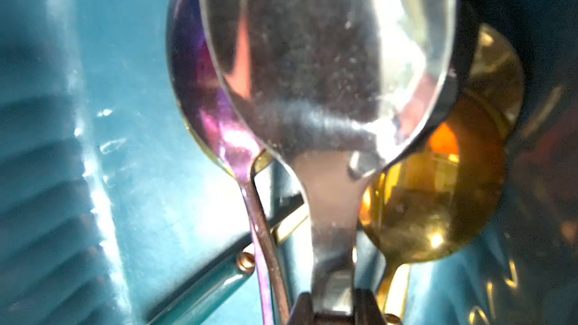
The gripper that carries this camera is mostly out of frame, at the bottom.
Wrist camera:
Out of the purple spoon at pixel (194,82) and the box at pixel (22,59), which is closer to the end effector?
the purple spoon
From the wrist cam's point of view, where is the silver spoon at pixel (328,35) relative to the gripper's aim, horizontally and vertically?
0.2 centimetres to the left / 7.7 centimetres up
For the TCP to reach the gold spoon at pixel (446,199), what translation is needed in the TCP frame?
3.2 centimetres to the right / 3.3 centimetres up / 0.9 centimetres forward
